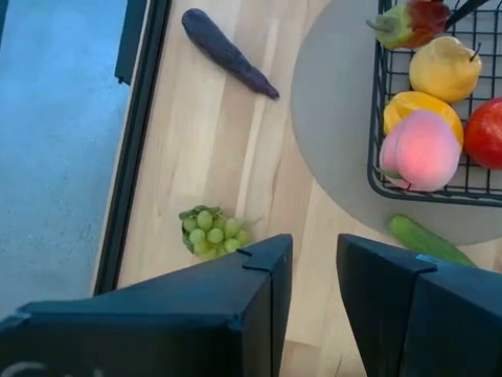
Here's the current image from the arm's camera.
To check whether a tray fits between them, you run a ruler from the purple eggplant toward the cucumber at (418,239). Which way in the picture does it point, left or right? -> Right.
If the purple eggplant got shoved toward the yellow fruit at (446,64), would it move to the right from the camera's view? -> Yes.
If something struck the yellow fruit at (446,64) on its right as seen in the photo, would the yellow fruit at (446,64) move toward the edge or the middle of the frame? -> The middle.
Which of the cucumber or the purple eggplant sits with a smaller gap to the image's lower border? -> The cucumber.
